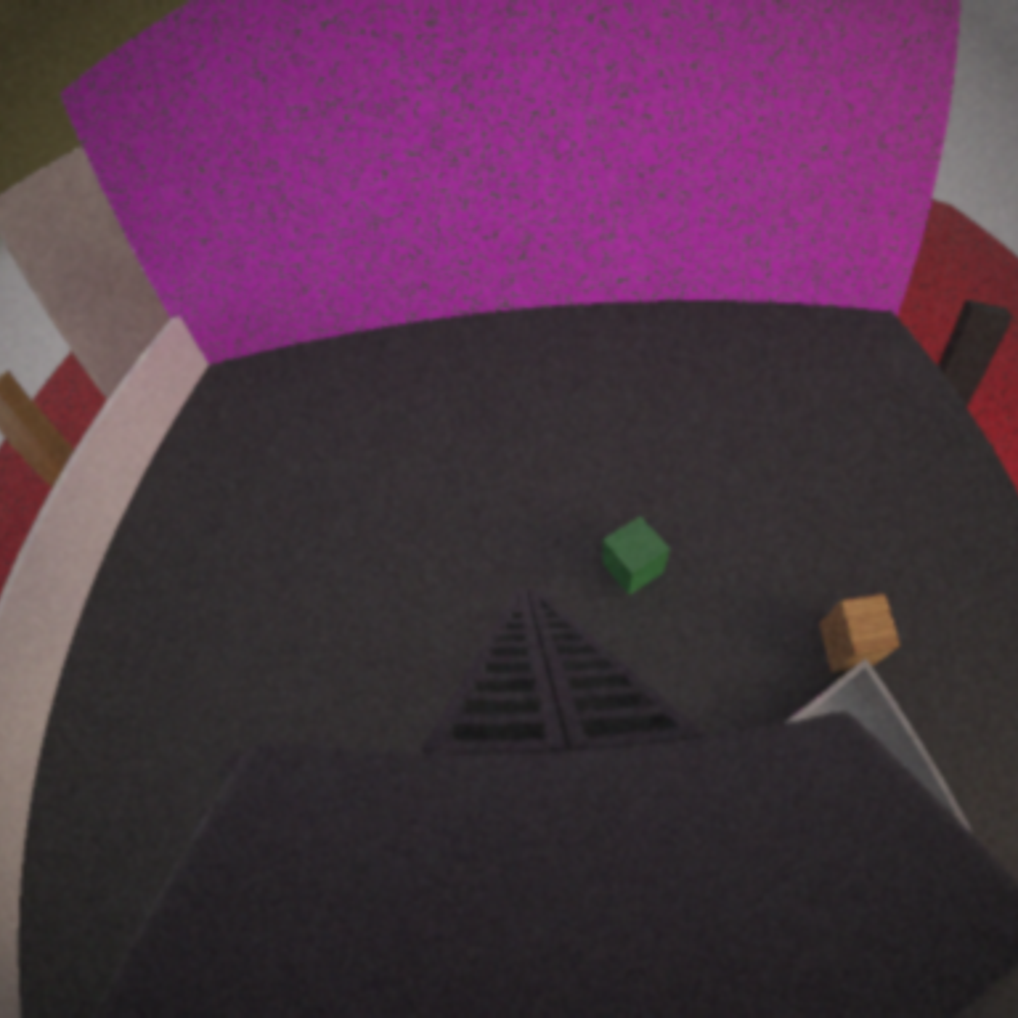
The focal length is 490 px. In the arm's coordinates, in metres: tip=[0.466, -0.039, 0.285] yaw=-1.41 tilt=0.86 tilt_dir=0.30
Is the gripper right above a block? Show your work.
Block: at (857, 632)
Going straight down, the gripper lands at: (558, 733)
Gap right in the image ≈ 0.224 m
Gap up in the image ≈ 0.034 m
Image right, in the arm's axes = (cos(yaw), sin(yaw)) = (cos(-1.41), sin(-1.41)) = (0.160, -0.987)
Image up, in the arm's axes = (-sin(yaw), cos(yaw)) = (0.987, 0.160)
Move = gap right * image right + gap up * image up = 0.224 * (0.160, -0.987) + 0.034 * (0.987, 0.160) = (0.069, -0.216) m
Target = tip + move = (0.466, -0.039) + (0.069, -0.216) = (0.535, -0.255) m
Length of the move = sqrt(0.069^2 + (-0.216)^2) = 0.227 m
Lined up (within 0.02 m)? 0.227 >= 0.02, so no
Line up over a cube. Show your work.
Cube: at (634, 555)
Going straight down, the gripper lands at: (558, 733)
Gap right in the image ≈ 0.067 m
Gap up in the image ≈ 0.126 m
Image right, in the arm's axes = (cos(yaw), sin(yaw)) = (cos(-1.41), sin(-1.41)) = (0.160, -0.987)
Image up, in the arm's axes = (-sin(yaw), cos(yaw)) = (0.987, 0.160)
Move = gap right * image right + gap up * image up = 0.067 * (0.160, -0.987) + 0.126 * (0.987, 0.160) = (0.135, -0.046) m
Target = tip + move = (0.466, -0.039) + (0.135, -0.046) = (0.601, -0.085) m
Length of the move = sqrt(0.135^2 + (-0.046)^2) = 0.143 m
Lined up already (within 0.02 m)? 0.143 >= 0.02, so no
